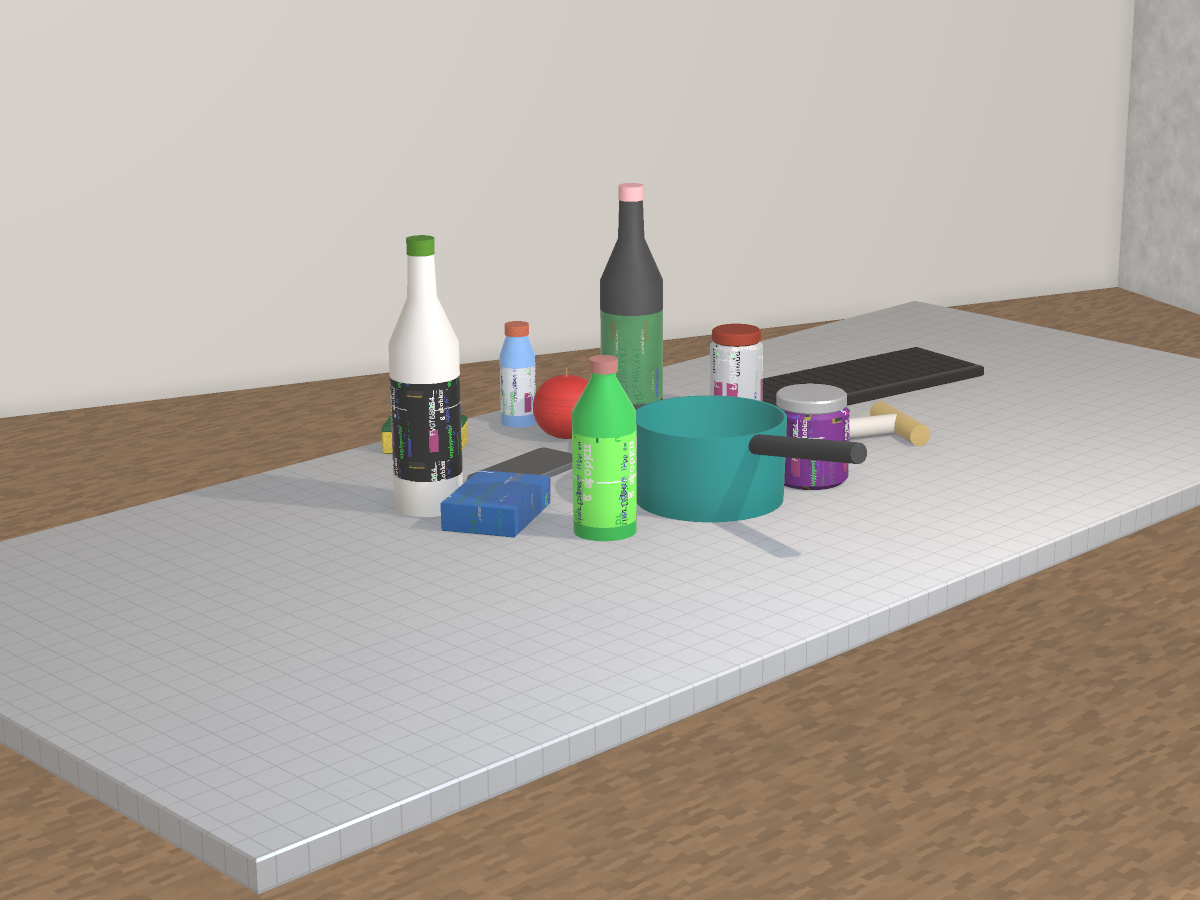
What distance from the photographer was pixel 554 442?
2.704 m

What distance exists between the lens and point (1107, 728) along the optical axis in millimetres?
3659

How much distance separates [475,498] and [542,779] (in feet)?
3.905

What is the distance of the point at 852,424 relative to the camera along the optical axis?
2.690m

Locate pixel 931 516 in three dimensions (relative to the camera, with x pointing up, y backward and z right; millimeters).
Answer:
(-72, -2428, 359)

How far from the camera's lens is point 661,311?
270.6 cm

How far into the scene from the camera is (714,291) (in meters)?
6.151

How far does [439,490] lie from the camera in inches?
95.88

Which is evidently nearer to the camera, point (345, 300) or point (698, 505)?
point (698, 505)

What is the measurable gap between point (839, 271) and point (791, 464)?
3844 mm

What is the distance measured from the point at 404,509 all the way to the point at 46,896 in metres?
1.060

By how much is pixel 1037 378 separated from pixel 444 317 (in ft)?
3.049

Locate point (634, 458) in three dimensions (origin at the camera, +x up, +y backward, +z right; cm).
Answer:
(-0.9, -235.6, 3.6)

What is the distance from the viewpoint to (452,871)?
3.209 meters

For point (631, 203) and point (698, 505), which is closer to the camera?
point (698, 505)

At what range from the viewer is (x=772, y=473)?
2.432 meters

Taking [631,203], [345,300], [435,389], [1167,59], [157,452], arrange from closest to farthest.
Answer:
[435,389] < [631,203] < [157,452] < [345,300] < [1167,59]
